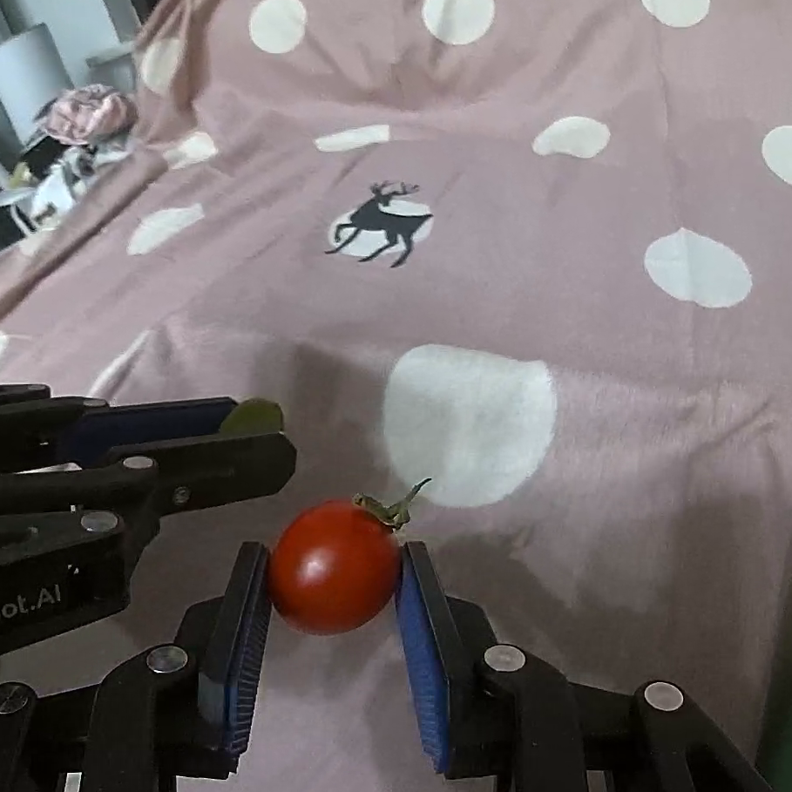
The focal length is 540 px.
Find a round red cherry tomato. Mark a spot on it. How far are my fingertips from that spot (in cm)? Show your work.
Where the fingertips would meet: pixel (336, 566), depth ≈ 12.9 cm
Round red cherry tomato: pixel (334, 568), depth ≈ 10.3 cm
Forward = object depth - fingertip depth = 10.3 - 12.9 = -2.6 cm
Right of the fingertips ≈ -0.1 cm
Down from the fingertips ≈ -0.7 cm
Distance = sqrt(forward^2 + right^2 + down^2) = sqrt((-2.6)^2 + (-0.1)^2 + (-0.7)^2) = 2.7 cm
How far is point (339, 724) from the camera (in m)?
0.149
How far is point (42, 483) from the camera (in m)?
0.096
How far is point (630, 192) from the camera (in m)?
0.295
